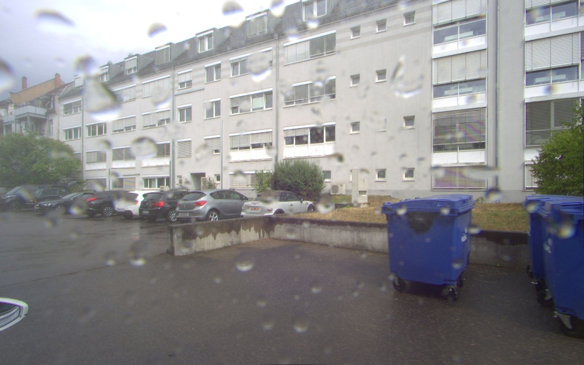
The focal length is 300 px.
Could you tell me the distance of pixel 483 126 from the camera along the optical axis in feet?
65.9

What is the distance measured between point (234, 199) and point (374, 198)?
8.60 m

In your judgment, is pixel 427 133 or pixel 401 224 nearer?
pixel 401 224

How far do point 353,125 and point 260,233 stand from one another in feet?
45.4

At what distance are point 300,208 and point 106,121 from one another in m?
31.6

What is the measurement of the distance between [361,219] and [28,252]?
319 inches

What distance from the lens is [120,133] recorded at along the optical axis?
107 ft

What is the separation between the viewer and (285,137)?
74.3 ft

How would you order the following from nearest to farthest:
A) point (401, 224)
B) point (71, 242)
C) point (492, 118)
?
point (401, 224), point (71, 242), point (492, 118)

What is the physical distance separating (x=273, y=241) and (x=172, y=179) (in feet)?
75.2

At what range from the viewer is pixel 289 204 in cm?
1172

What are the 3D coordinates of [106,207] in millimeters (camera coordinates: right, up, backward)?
(-10439, -1051, -16737)

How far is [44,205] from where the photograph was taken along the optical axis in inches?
719

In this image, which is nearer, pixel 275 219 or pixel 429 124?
pixel 275 219

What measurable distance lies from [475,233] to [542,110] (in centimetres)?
1388

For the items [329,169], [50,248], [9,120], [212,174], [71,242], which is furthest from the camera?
[9,120]

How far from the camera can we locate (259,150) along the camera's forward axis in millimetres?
23774

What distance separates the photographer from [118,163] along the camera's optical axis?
1296 inches

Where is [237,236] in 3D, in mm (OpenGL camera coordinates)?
(-1416, -1213, -7735)

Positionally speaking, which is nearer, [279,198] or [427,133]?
[279,198]

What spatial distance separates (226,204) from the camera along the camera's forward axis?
42.3 ft

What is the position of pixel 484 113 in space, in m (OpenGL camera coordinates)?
(10.51, 3.91, -16.30)

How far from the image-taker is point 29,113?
125ft
